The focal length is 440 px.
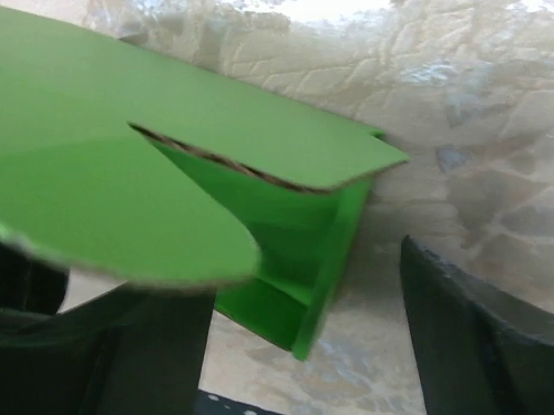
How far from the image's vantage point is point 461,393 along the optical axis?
8.7cm

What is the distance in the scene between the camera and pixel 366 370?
176 millimetres

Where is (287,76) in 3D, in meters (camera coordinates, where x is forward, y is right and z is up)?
(0.155, 0.004, 0.047)

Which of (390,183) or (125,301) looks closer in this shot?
(125,301)

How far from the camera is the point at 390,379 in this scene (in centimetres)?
17.2

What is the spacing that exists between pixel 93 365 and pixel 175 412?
0.04 meters

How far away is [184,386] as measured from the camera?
0.368 ft

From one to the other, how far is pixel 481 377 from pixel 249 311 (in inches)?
4.03

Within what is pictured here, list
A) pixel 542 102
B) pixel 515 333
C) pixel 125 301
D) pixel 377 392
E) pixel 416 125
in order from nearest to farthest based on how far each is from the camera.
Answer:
pixel 515 333 → pixel 125 301 → pixel 542 102 → pixel 416 125 → pixel 377 392

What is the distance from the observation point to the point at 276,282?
18.0cm

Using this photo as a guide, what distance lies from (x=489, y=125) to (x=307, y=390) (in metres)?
0.14

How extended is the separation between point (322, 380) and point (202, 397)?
85 mm

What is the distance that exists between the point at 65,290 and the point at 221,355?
80mm

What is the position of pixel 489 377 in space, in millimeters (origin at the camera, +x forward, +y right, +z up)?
(73, 37, -30)

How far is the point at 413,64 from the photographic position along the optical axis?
13.1 cm

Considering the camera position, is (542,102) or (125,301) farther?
(542,102)

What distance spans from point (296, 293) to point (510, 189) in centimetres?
8.9

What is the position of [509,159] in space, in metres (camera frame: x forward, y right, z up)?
(0.125, 0.070, 0.014)

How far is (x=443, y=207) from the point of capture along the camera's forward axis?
0.14m

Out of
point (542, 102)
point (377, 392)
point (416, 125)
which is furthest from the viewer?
point (377, 392)

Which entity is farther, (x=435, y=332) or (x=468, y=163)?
(x=468, y=163)

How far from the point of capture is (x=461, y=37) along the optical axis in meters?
0.12

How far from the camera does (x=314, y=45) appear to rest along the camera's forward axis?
146 millimetres
